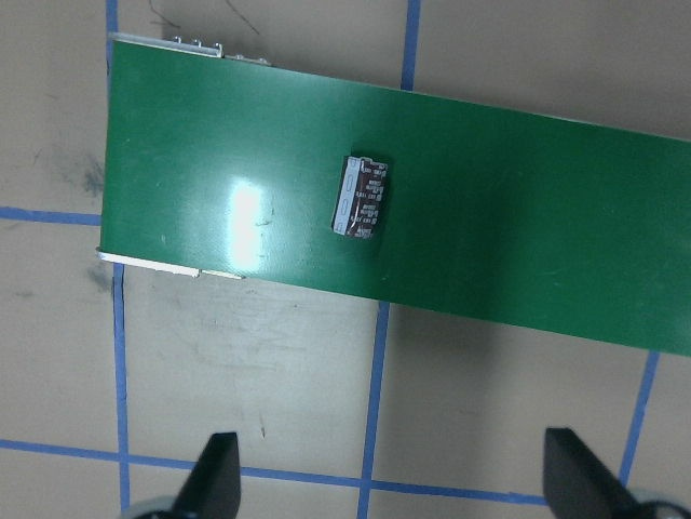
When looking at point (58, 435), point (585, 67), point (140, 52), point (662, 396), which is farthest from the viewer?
point (58, 435)

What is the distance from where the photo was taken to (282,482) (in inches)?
19.39

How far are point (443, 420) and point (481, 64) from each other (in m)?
0.314

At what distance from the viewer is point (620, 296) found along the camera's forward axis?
36.4 cm

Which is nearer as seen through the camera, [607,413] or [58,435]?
[607,413]

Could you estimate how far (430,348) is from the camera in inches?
17.83

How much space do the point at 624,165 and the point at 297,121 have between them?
23.0 centimetres

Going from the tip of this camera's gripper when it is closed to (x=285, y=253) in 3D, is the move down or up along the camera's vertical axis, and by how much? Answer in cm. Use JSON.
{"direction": "up", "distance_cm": 6.2}

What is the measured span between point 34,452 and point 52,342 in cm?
12.5

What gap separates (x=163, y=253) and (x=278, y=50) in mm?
186

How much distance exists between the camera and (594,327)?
36.9 centimetres

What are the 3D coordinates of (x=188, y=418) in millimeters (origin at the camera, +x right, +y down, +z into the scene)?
(-156, 155, 482)

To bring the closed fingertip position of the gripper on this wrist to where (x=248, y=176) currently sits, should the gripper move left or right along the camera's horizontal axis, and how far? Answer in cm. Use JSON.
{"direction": "left", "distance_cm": 8.4}

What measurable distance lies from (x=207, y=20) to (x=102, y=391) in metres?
0.353

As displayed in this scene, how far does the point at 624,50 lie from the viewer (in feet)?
1.276

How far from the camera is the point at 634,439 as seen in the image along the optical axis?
462mm

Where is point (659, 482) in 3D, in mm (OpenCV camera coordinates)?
(293, 213, 471)

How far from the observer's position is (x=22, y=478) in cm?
50.8

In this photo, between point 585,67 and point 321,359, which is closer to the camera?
point 585,67

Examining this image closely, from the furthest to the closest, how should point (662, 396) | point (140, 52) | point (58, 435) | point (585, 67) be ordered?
point (58, 435), point (662, 396), point (585, 67), point (140, 52)

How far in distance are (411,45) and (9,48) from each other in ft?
1.096

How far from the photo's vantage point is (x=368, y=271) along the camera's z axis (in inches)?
14.41

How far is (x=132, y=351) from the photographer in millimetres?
470

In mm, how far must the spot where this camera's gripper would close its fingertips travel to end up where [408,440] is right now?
337

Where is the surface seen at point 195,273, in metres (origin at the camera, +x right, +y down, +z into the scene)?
(-0.115, 0.011, 0.374)

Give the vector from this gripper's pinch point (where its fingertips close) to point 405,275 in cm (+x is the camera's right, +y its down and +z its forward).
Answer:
(2.9, -4.6, 20.6)

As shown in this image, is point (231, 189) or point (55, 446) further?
point (55, 446)
